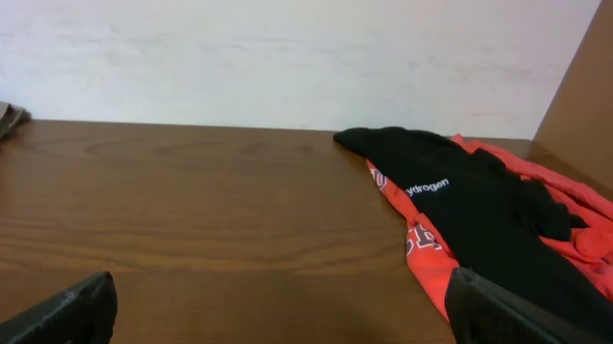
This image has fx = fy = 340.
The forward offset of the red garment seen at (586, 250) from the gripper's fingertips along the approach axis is 21.5 cm.
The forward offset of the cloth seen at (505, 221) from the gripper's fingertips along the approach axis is 24.1 cm.
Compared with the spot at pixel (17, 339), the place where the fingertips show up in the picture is higher.
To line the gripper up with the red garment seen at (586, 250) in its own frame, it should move 32.1 cm to the right and 14.5 cm down.
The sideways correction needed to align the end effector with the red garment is 32.1 cm to the right.
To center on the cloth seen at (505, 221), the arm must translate right.
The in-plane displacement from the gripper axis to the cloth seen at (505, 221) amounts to 24.8 cm to the right and 12.7 cm down.
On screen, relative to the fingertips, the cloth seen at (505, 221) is higher.
